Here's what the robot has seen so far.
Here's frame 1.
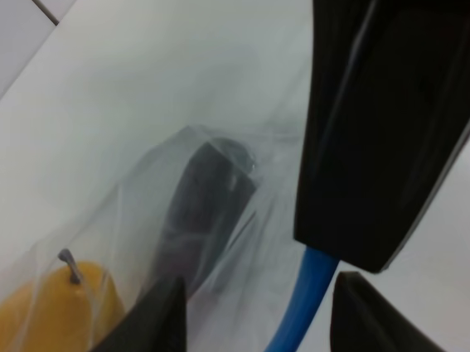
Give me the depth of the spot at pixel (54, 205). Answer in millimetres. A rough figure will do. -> 383
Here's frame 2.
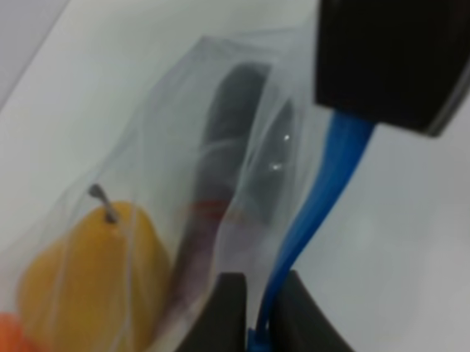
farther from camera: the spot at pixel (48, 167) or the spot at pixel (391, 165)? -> spot at pixel (48, 167)
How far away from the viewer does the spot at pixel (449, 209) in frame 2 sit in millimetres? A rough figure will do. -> 241
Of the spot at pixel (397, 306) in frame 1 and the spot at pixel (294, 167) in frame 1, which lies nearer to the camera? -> spot at pixel (397, 306) in frame 1
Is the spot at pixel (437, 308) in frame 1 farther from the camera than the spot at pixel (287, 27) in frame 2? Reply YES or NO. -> NO.
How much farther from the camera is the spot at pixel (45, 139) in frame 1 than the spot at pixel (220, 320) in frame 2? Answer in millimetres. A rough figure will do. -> 324
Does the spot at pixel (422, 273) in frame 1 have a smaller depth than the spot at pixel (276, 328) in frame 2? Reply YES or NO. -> NO.
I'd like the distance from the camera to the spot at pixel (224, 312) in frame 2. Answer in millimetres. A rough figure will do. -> 99
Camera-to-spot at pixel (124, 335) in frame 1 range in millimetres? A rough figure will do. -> 92
